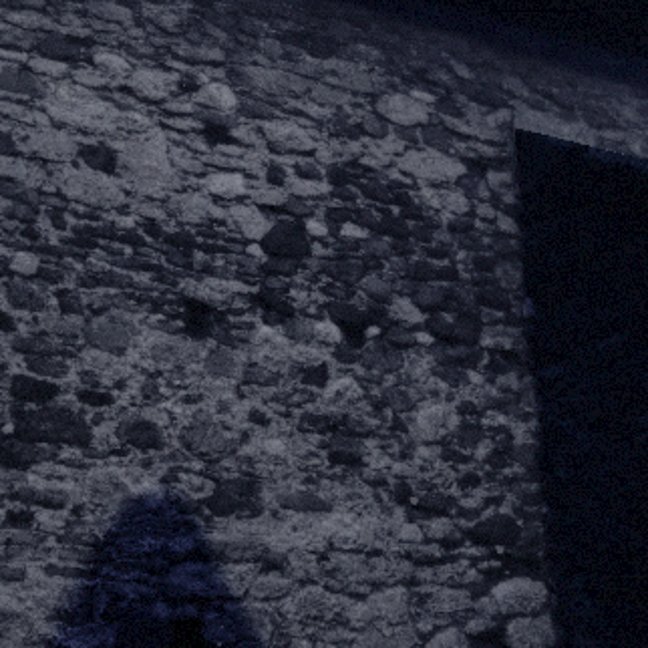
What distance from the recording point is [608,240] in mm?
3952

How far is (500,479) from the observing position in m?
3.80

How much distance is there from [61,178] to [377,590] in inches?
106

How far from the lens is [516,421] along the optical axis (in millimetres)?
3998

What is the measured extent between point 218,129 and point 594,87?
2.97m

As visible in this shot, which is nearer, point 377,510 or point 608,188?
point 377,510

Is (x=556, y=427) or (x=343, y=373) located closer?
(x=343, y=373)

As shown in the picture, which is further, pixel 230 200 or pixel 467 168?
pixel 467 168

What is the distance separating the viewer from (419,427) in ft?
12.1

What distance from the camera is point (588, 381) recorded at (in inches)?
152

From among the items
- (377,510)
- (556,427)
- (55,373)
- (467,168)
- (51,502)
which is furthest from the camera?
(467,168)

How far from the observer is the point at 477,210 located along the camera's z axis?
447 cm

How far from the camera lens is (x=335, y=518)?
3.27 meters

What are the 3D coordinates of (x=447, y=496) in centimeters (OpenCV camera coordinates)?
(66, 97, 361)

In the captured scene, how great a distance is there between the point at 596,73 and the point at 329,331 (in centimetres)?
314

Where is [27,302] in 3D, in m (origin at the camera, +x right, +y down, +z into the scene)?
(-1.45, -0.10, 2.99)

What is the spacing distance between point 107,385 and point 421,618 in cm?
201

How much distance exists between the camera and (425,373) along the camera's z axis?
3847mm

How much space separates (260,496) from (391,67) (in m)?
2.94

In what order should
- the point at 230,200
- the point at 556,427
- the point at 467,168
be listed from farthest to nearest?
the point at 467,168, the point at 556,427, the point at 230,200

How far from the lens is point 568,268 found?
417 cm

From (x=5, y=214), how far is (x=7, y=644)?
80.9 inches

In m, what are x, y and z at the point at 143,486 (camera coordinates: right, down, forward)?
(-0.86, 0.78, 2.90)
